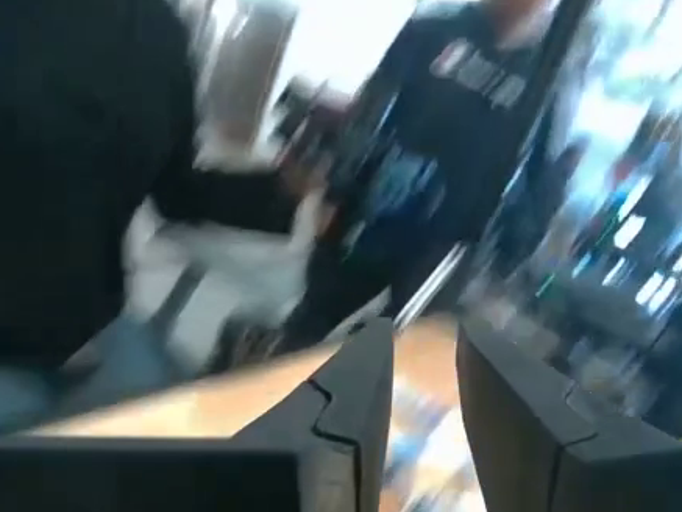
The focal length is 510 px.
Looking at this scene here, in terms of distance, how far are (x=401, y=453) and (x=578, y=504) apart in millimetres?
404

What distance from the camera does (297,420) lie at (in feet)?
0.20

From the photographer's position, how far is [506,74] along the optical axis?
735 millimetres

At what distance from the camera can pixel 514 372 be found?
77 millimetres

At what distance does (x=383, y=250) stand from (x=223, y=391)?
0.50 m

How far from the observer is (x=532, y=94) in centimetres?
70.3

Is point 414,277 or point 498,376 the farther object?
point 414,277

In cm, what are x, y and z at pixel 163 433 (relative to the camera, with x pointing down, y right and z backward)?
(12.6, -12.5, -37.4)

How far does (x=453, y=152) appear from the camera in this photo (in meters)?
0.80

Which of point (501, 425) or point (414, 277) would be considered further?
point (414, 277)

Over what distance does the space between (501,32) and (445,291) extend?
40.8 centimetres

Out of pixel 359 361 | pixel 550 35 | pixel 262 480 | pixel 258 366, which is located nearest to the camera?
pixel 262 480

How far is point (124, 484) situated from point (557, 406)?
0.05 meters

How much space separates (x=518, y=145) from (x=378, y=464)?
0.71 meters

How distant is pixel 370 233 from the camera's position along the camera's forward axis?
91.4cm

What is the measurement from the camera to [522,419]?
0.07 metres

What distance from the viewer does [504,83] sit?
2.413 ft

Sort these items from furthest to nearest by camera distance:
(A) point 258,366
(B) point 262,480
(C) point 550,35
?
(C) point 550,35 → (A) point 258,366 → (B) point 262,480

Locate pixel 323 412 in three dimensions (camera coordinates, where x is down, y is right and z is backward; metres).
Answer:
(0.020, -0.002, -0.065)

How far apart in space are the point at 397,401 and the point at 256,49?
138.8 cm

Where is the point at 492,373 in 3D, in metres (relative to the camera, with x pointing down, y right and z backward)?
(0.019, 0.025, -0.082)

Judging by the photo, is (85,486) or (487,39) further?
(487,39)

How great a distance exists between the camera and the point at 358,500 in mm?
62
